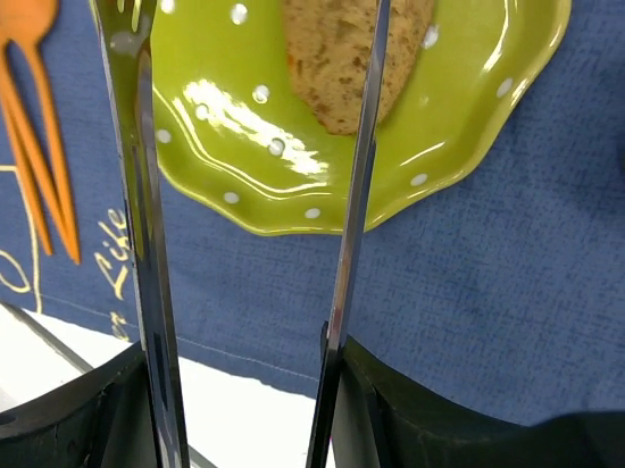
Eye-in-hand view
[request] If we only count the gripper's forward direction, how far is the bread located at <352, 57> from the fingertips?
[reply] ~9.8 cm
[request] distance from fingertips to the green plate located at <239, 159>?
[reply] ~10.6 cm
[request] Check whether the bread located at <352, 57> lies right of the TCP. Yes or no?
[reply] yes
